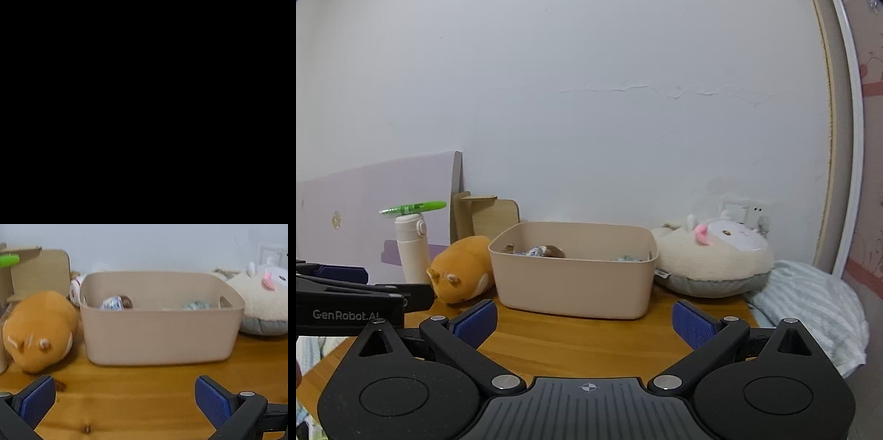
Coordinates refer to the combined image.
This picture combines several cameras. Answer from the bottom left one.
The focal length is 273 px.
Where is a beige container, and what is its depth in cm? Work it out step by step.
Position in the image: (159, 327)
Edges: (81, 318), (241, 318)
Size in pixels = 241 - 81 = 160 px
Actual size ≈ 26.9 cm
Depth = focal length * actual size / size in pixels = 273 * 26.9 / 160 = 45.9 cm
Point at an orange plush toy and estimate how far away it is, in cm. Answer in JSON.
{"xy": [39, 331], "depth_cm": 41.1}
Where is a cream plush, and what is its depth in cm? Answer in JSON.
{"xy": [272, 305], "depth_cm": 50.3}
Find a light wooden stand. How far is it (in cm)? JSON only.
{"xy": [39, 268], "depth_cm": 69.6}
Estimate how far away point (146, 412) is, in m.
0.374
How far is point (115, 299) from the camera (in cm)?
54.5
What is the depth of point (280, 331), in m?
0.520
